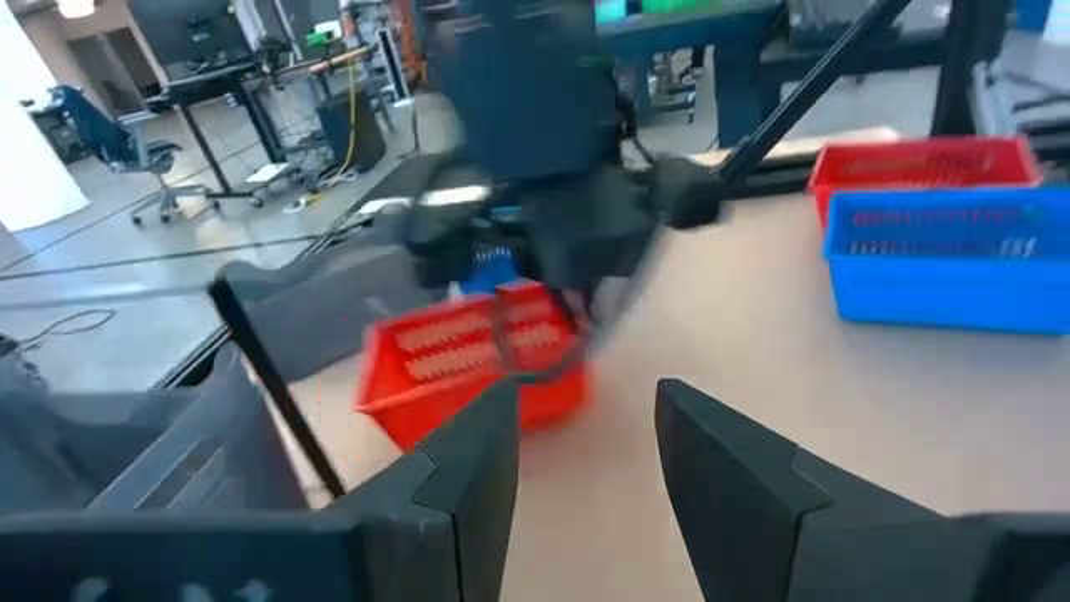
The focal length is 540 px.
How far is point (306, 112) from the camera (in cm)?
420.3
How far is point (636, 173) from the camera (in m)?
0.329
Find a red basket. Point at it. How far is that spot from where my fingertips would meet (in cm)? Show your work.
Where the fingertips would meet: pixel (590, 401), depth ≈ 11.0 cm
Red basket: pixel (938, 161), depth ≈ 49.6 cm
Forward = object depth - fingertip depth = 49.6 - 11.0 = 38.6 cm
Right of the fingertips ≈ 35.9 cm
Down from the fingertips ≈ -15.3 cm
Distance = sqrt(forward^2 + right^2 + down^2) = sqrt(38.6^2 + 35.9^2 + (-15.3)^2) = 54.9 cm
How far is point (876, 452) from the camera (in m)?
0.299
